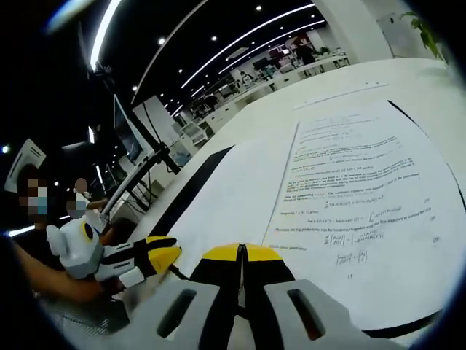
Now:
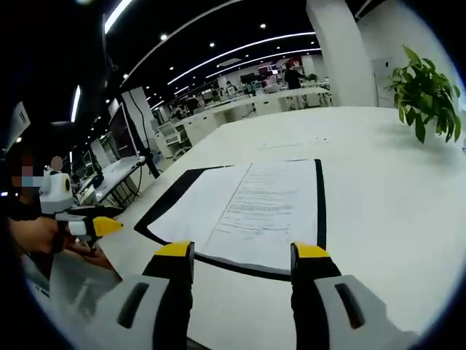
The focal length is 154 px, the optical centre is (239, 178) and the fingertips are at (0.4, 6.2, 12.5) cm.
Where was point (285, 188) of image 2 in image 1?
[375, 137]
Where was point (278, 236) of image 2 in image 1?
[422, 231]
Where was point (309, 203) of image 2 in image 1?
[429, 152]
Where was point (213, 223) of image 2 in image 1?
[260, 231]
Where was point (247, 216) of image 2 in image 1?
[331, 202]
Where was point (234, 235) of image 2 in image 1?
[317, 252]
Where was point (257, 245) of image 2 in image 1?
[384, 267]
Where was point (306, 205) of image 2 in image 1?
[427, 155]
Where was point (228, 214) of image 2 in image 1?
[288, 206]
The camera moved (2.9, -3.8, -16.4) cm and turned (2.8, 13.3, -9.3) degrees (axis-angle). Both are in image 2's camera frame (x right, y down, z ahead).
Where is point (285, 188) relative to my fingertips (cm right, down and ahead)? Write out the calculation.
In image 1: (375, 137)
Lens distortion: too large to triangulate
Estimated depth: about 31.4 cm
Right of the camera: about 9.8 cm
Down from the camera: about 2.1 cm
From the fingertips = (right, down, depth) - fingertips = (9.8, 2.1, 31.4) - (0.4, 6.2, 12.5) = (9.4, -4.1, 18.9) cm
Would closing now pinch that exact spot? no
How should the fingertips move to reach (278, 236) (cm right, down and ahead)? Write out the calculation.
In image 1: (422, 231)
Lens distortion: too large to triangulate
Estimated depth: about 22.3 cm
Right of the camera: about 6.1 cm
Down from the camera: about 9.0 cm
From the fingertips = (right, down, depth) - fingertips = (6.1, 9.0, 22.3) - (0.4, 6.2, 12.5) = (5.7, 2.8, 9.8) cm
Would closing now pinch that exact spot? no
